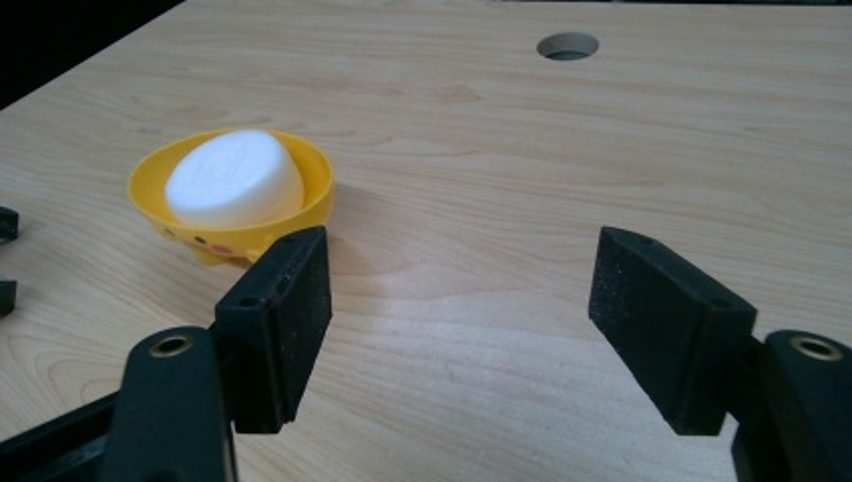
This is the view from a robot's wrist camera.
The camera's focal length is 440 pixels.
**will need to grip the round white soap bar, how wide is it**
64 millimetres

